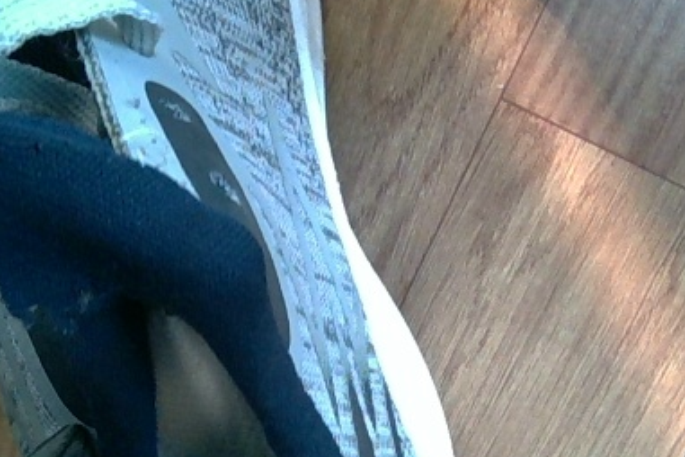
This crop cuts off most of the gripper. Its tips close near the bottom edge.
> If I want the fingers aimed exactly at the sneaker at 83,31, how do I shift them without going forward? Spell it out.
Left by four centimetres and up by five centimetres
